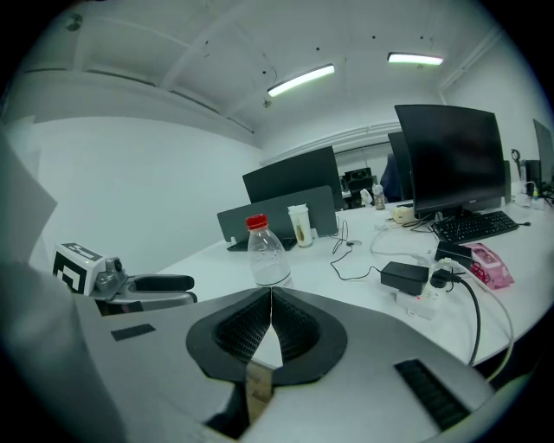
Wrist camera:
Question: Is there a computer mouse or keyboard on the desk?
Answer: Yes, there is a black keyboard on the desk.

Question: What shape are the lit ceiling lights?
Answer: Long and narrow, like bars

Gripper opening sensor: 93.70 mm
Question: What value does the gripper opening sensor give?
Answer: 93.70 mm

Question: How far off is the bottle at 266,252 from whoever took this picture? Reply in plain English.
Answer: From the lens, the bottle at 266,252 is about 18.2cm away.

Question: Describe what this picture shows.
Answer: A wide-angle view over a gripper shows a white office desk with a clear red-capped bottle, a white cup-like container, computer screens, a keyboard, cables and a pink packet.

